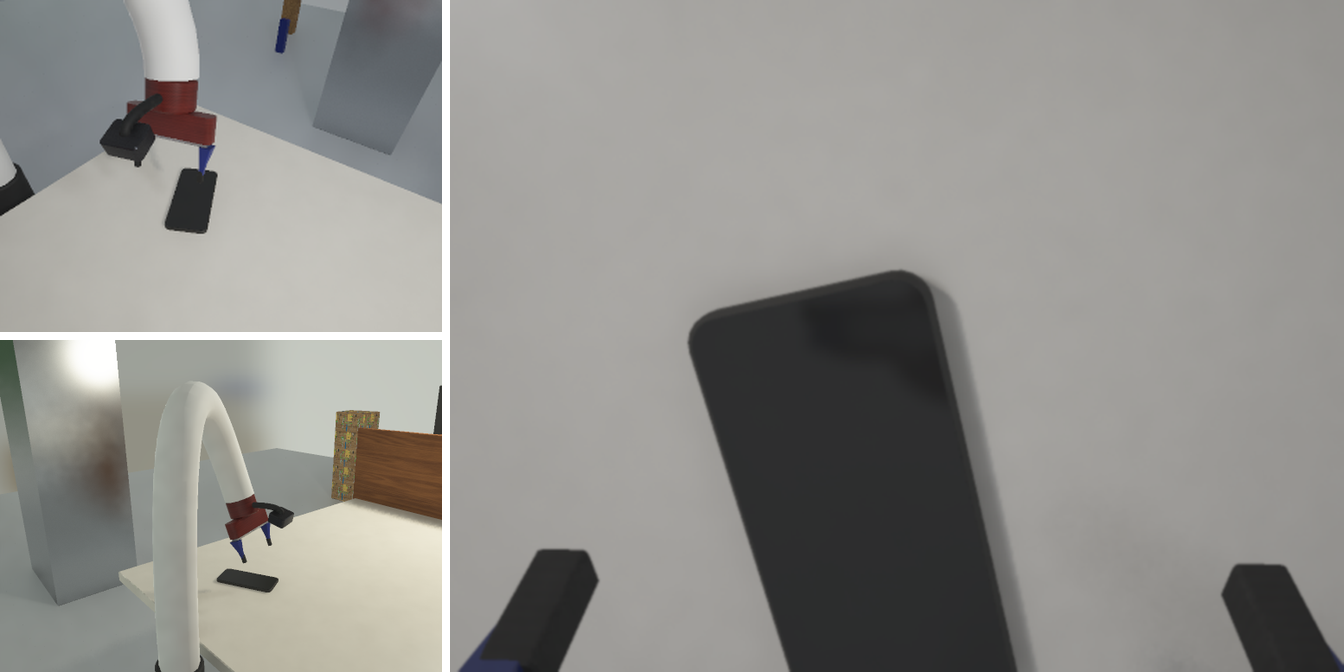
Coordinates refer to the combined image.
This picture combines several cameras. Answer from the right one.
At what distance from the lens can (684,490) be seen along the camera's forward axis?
221 mm

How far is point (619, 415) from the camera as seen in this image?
0.711 ft

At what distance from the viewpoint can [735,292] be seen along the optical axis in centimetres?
20.4

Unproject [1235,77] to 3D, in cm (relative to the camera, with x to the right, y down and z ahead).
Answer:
(8.8, -6.7, 17.8)

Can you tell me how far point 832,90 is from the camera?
18.7cm

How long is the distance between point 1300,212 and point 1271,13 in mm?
51

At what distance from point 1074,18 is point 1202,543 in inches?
6.18

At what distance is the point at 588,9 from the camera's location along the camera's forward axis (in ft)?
0.613

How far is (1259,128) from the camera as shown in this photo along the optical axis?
18.0cm

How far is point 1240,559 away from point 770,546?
14.5 centimetres

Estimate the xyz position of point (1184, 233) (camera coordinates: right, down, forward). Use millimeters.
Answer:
(79, -28, 189)

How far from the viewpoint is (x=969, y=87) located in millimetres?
184

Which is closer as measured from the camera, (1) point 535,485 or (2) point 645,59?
(2) point 645,59

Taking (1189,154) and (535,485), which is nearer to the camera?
(1189,154)

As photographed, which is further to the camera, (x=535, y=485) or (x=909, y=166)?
(x=535, y=485)

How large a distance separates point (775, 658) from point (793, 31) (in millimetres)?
198

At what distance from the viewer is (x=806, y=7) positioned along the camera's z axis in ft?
0.598
